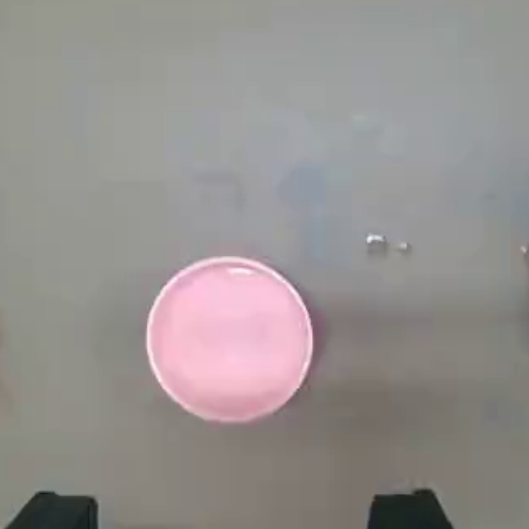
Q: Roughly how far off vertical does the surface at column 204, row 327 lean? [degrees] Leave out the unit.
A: 81
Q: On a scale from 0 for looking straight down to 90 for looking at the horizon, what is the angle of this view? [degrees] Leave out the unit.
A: 6
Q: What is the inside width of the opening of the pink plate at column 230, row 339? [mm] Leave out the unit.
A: 121
